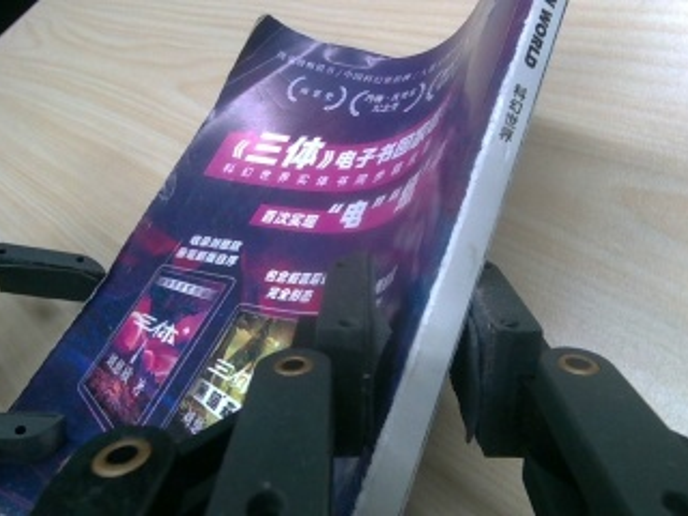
what is distance of the spot at pixel x=452, y=271 to the camera
around 7.7cm

what is distance of the spot at pixel x=469, y=246 to the camera
around 7.7cm

what is distance of the spot at pixel x=467, y=360 to the camera
around 7.9cm

